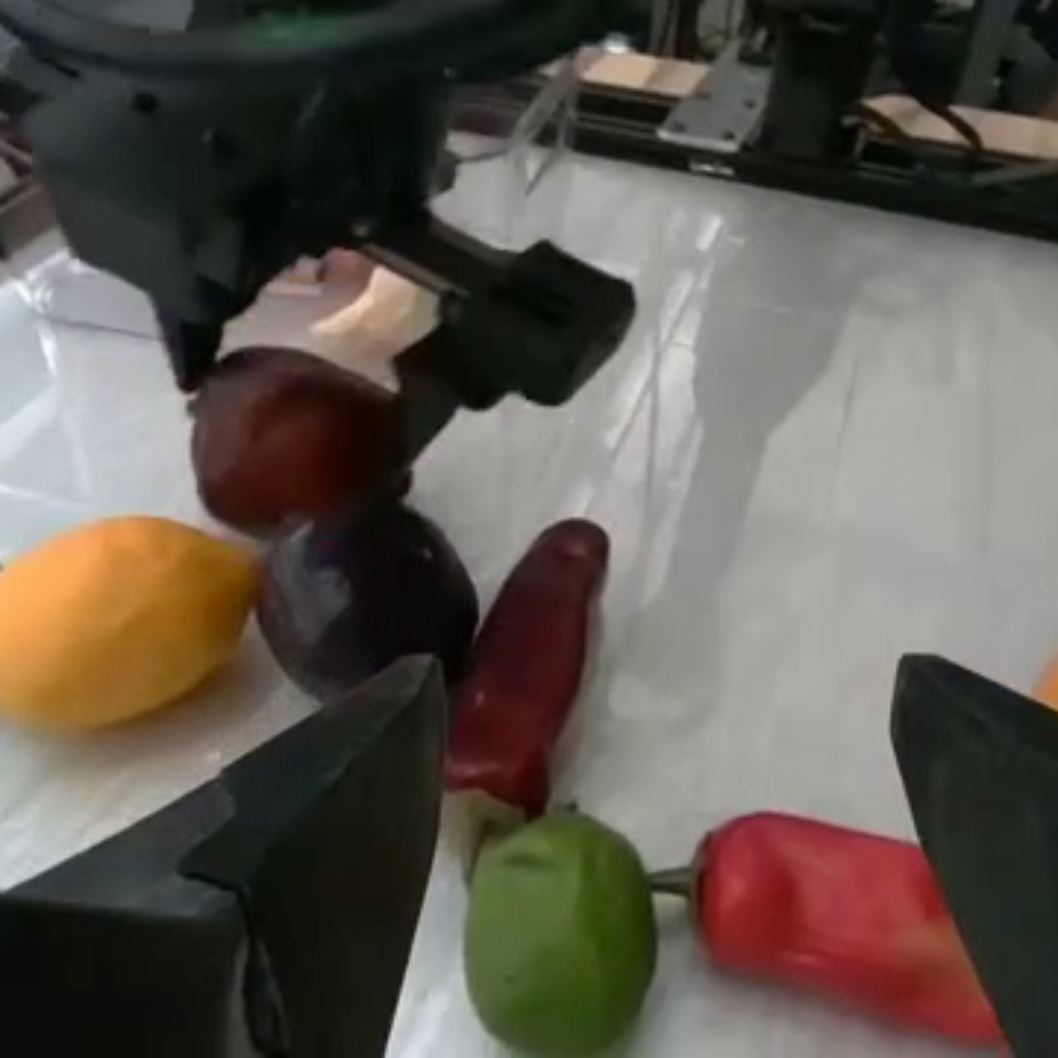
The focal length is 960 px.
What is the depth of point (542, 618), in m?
0.28
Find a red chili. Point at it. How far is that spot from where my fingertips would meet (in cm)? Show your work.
Where the fingertips would meet: pixel (671, 704), depth ≈ 11.0 cm
Red chili: pixel (818, 906), depth ≈ 22.7 cm
Forward = object depth - fingertip depth = 22.7 - 11.0 = 11.7 cm
Right of the fingertips ≈ 4.6 cm
Down from the fingertips ≈ 6.9 cm
Distance = √(forward² + right² + down²) = √(11.7² + 4.6² + 6.9²) = 14.3 cm
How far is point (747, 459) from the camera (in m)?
0.39
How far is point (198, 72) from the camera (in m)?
0.17
